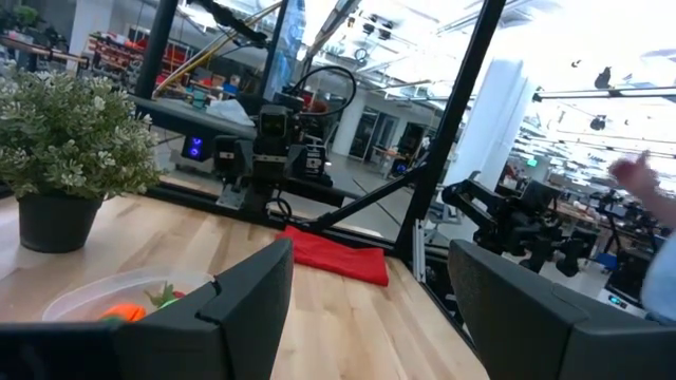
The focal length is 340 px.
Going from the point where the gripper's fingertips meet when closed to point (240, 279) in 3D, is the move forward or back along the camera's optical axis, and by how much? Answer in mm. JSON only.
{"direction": "back", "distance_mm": 35}

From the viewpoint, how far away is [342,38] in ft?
16.610

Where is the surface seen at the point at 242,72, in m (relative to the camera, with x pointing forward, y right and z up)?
(4.444, -1.286, 1.578)

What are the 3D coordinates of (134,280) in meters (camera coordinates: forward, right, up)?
(0.401, -0.244, -0.103)

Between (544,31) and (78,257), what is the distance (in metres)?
4.628

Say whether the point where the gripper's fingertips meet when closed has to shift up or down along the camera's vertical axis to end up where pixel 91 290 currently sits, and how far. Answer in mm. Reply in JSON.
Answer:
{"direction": "down", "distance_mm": 84}

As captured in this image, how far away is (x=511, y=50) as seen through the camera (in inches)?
152.20

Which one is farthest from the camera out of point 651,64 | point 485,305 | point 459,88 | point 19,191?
point 651,64

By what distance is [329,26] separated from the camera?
14.262ft

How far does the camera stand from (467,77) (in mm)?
759

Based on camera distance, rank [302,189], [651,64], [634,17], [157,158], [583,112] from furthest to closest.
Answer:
[583,112] > [651,64] > [634,17] > [302,189] > [157,158]

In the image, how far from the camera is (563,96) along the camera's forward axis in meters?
4.482

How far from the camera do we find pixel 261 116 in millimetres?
582

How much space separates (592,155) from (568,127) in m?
0.467

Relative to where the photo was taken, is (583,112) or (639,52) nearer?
(639,52)

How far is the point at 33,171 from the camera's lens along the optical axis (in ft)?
1.219

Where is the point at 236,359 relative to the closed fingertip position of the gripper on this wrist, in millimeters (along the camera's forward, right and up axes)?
(-47, -29, -12)

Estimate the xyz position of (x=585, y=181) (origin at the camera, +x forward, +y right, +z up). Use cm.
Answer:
(440.1, 317.6, 16.0)

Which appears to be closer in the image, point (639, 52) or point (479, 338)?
point (479, 338)

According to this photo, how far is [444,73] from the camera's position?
497.0cm

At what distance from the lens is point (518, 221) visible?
2.788 feet

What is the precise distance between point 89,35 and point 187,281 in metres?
5.615

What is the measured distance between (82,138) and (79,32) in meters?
5.542

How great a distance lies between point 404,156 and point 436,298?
4.426m

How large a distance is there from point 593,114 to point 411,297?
498.5 cm

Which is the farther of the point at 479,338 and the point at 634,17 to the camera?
the point at 634,17

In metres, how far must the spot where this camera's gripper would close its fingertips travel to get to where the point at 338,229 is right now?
0.759
